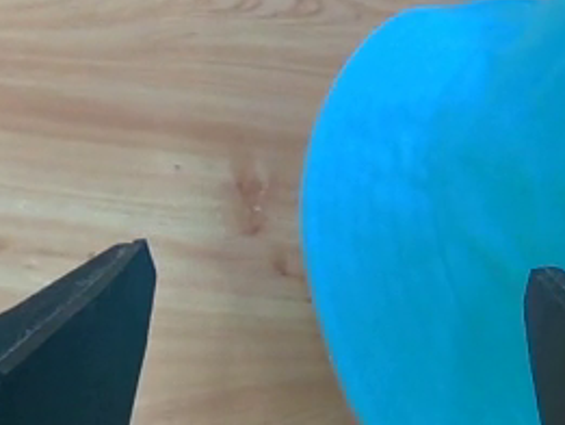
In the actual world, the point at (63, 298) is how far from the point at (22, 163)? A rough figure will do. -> 25cm.
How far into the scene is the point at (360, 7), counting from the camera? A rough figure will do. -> 40cm.
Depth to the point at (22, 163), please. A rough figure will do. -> 35cm.
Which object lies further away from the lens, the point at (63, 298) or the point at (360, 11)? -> The point at (360, 11).
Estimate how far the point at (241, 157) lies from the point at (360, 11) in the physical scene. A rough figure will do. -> 9cm.
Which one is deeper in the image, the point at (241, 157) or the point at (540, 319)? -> The point at (241, 157).
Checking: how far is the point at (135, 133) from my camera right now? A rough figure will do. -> 36cm.
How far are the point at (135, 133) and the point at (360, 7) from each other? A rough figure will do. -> 12cm.
